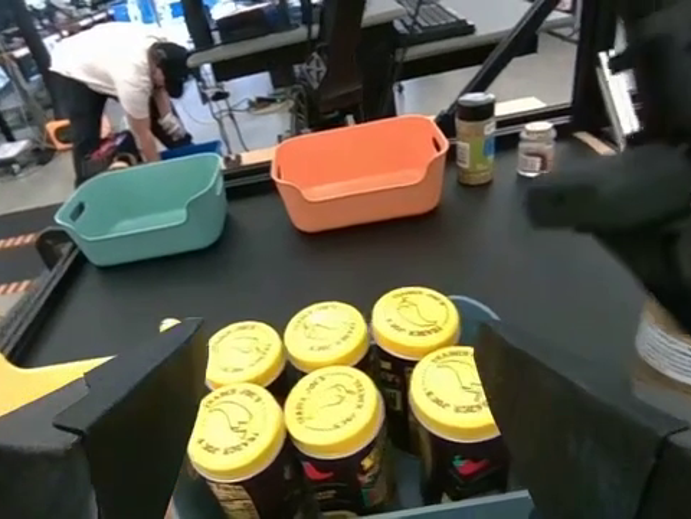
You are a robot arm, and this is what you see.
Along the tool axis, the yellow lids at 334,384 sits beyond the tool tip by 4.4 in.
